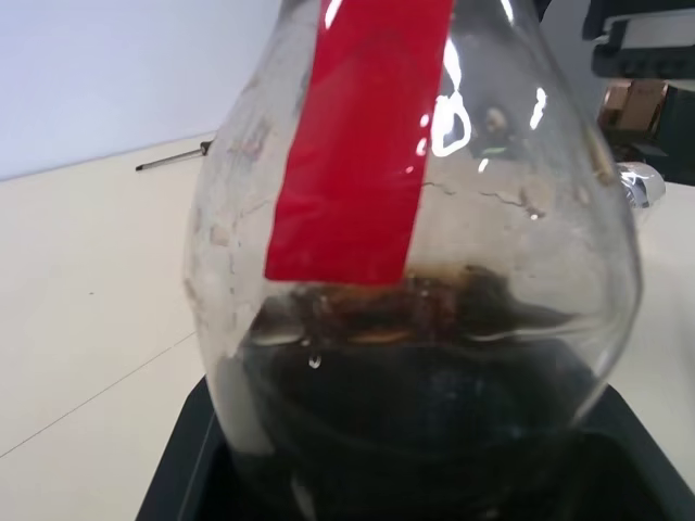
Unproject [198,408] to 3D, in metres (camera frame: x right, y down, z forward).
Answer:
(-0.024, 0.023, 0.069)

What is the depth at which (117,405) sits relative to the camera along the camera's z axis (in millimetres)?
220

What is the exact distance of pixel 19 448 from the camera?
0.643ft

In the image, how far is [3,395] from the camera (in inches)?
8.75

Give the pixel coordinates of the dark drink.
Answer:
[422,413]

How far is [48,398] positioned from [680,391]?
34.6 cm

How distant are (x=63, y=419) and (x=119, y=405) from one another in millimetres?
26

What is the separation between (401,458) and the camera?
0.068m

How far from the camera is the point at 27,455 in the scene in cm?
19.3

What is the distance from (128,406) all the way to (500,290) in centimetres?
19.2

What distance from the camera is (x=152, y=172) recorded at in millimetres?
541

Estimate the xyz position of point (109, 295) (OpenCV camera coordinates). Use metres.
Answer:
(-0.170, 0.022, 0.303)

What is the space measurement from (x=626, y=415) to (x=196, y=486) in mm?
66

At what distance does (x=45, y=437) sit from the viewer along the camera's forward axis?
0.661ft

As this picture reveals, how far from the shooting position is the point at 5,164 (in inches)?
20.13
